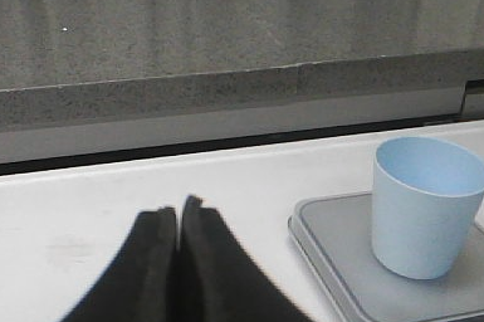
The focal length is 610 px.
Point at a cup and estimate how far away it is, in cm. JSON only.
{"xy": [429, 175], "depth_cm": 45.4}
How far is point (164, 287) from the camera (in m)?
0.093
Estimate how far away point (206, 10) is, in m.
0.801
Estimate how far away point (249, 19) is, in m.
0.771
